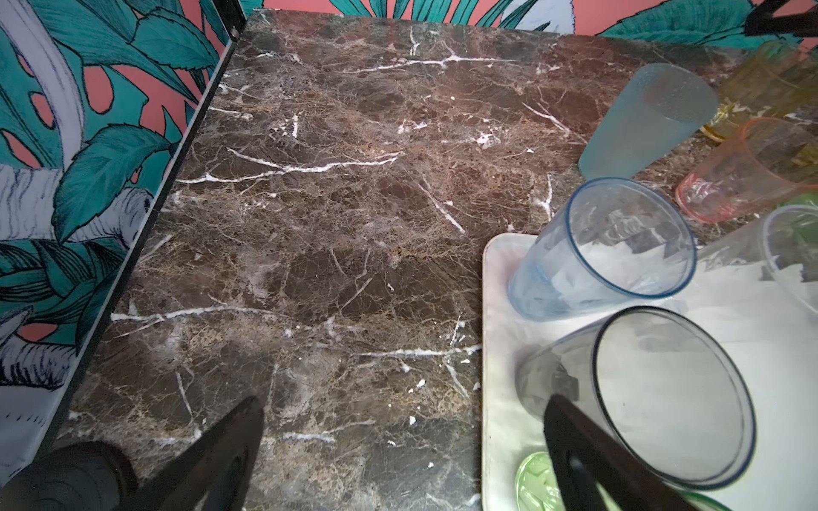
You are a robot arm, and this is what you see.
- Could you tell me whether the teal tumbler seen at x=666, y=103 would fit into a gap 4 cm wide? True or false?
= False
